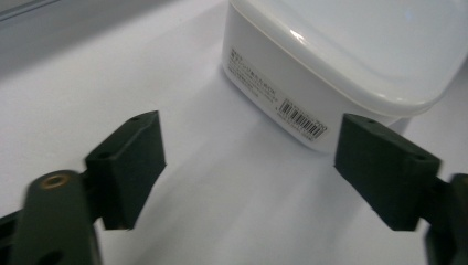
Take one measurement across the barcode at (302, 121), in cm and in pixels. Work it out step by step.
True span ≈ 2.8 cm
Edges: (280, 106), (321, 134)
Span in pixels = sqrt((321 - 280)^2 + (134 - 106)^2) = 50 px
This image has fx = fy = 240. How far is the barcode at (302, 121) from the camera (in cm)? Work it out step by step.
Depth = focal length * true span / span in pixels = 240 * 2.8 / 50 = 13.4 cm
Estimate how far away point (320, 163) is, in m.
0.145
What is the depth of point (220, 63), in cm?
16.9
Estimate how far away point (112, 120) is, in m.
0.136
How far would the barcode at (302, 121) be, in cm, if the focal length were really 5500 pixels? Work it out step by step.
Depth = focal length * true span / span in pixels = 5500 * 2.8 / 50 = 308.0 cm
